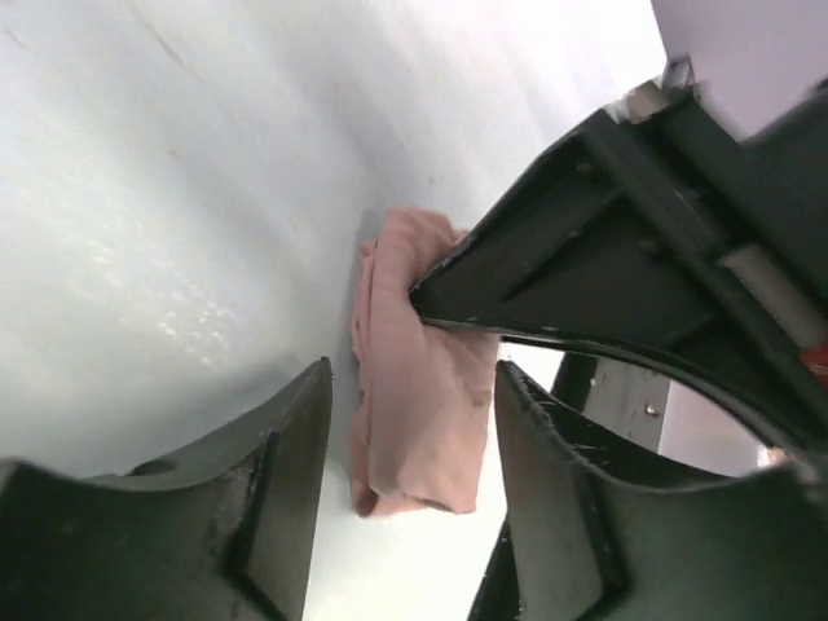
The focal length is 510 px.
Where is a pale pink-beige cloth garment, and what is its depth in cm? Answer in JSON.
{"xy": [427, 378], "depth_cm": 15.8}
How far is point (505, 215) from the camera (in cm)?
16.0
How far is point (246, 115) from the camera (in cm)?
15.2
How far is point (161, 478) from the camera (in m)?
0.068
